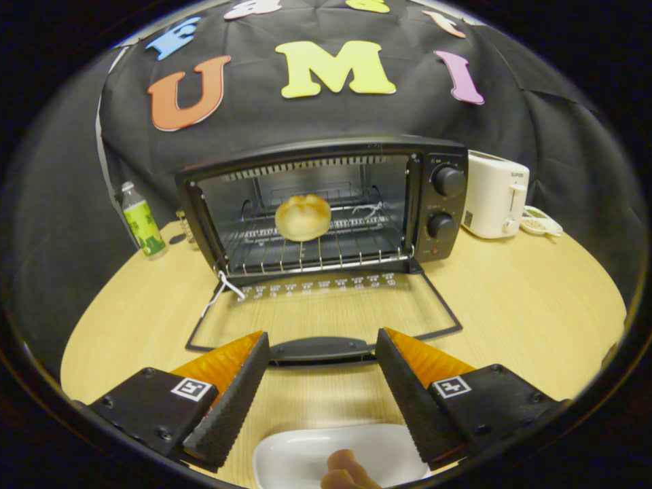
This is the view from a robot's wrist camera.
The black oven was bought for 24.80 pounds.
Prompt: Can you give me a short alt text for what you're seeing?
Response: A robot gripper faces a black countertop oven on a light wooden table, with colourful letters on the dark cloth behind.

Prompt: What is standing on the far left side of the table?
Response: A bottle with a green label

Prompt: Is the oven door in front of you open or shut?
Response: The oven door is open, folded down towards the gripper.

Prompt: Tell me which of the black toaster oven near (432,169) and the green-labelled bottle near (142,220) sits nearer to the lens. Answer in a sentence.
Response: Of the black toaster oven near (432,169) and the green-labelled bottle near (142,220), the one in front from the camera's view is the black toaster oven.

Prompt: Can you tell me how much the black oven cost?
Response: 24.80 pounds

